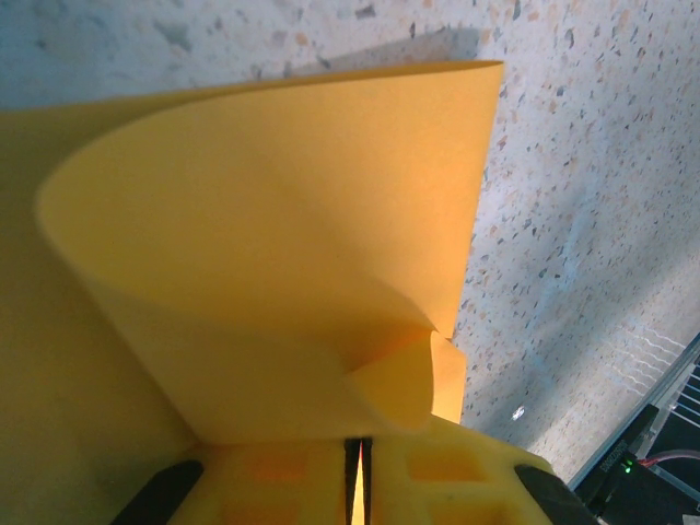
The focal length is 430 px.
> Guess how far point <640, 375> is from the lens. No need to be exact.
33 centimetres
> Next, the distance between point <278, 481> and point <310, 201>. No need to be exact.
4 centimetres
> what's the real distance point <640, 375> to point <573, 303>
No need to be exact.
24 centimetres
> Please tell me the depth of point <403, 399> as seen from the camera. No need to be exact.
8 centimetres
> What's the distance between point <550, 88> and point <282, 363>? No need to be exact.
8 centimetres
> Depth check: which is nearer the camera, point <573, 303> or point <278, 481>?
point <278, 481>
